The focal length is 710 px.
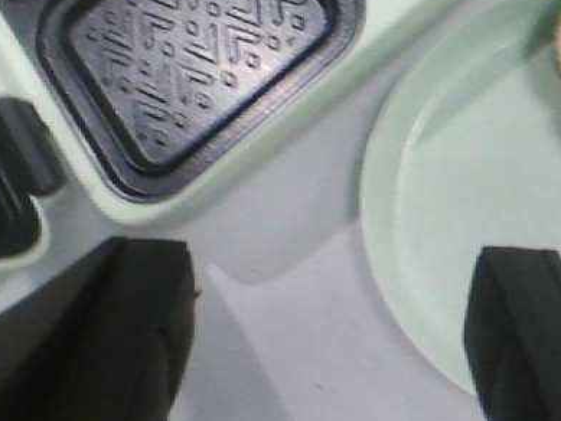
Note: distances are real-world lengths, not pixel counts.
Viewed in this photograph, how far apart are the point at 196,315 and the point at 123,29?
5.56 inches

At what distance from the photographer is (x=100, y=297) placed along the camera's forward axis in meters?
0.101

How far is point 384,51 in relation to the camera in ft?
0.969

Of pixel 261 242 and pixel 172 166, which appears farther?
pixel 261 242

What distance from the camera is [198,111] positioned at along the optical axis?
0.304 meters

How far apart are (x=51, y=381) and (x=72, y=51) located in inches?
10.73

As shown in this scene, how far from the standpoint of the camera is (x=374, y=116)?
0.333 m

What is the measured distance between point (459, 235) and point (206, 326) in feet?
0.429

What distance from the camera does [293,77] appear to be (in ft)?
0.942

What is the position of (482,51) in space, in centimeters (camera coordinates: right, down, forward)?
(9.1, -7.2, 30.9)

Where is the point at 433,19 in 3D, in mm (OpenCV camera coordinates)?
(67, -83, 299)

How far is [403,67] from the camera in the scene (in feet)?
1.080

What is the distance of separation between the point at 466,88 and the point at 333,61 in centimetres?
7.0

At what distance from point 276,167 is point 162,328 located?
0.255 metres

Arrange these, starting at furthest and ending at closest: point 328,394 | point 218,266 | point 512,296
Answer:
point 218,266, point 328,394, point 512,296

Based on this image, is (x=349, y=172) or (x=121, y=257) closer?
(x=121, y=257)

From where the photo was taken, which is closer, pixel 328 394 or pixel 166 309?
pixel 166 309

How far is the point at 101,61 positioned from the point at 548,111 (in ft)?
0.664

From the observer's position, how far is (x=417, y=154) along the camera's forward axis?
0.318 metres

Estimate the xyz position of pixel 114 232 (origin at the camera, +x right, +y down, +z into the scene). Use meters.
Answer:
(-0.086, 0.011, 0.380)

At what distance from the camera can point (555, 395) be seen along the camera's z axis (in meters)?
0.081

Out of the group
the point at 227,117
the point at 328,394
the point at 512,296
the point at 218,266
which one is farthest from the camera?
the point at 218,266

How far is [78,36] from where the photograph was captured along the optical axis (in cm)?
33.3
